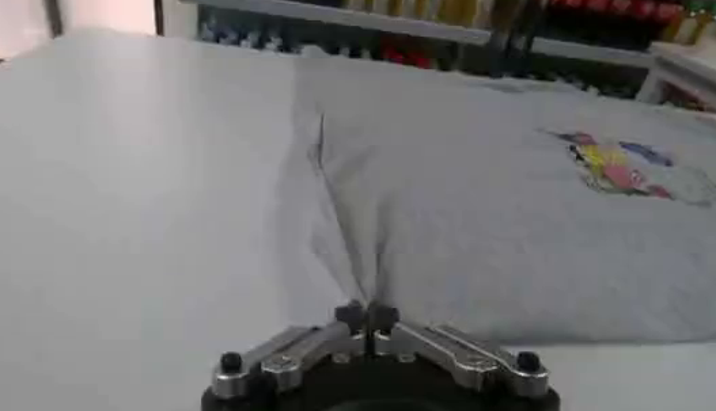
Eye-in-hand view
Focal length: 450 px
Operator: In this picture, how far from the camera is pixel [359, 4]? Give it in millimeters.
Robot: ~1259 mm
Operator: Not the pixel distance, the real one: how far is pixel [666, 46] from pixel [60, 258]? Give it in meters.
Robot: ~1.412 m
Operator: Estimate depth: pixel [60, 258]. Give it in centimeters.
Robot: ~23.2 cm
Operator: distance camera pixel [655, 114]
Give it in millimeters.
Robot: ~622 mm
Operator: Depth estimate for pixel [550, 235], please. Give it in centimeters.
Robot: ~32.8 cm
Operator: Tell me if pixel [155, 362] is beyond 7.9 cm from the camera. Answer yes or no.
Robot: yes
